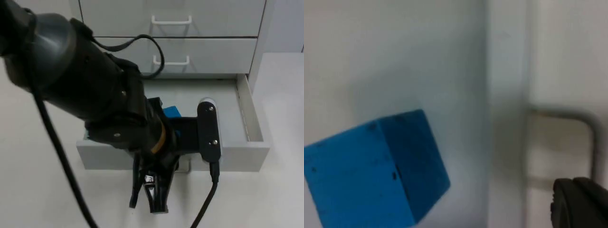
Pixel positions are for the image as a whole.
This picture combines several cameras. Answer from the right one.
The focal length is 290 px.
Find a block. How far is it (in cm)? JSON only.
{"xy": [370, 175], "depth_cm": 13.3}
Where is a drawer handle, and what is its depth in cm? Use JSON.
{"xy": [595, 138], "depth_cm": 14.4}
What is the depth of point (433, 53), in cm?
17.6
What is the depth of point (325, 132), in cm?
21.9
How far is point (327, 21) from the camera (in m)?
0.207
